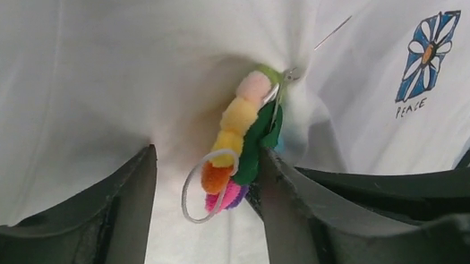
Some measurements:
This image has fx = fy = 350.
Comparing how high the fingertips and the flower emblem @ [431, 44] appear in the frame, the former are lower.
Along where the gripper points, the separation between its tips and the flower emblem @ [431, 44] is 14 centimeters.
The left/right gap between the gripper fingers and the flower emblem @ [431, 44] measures 18 centimeters to the right.
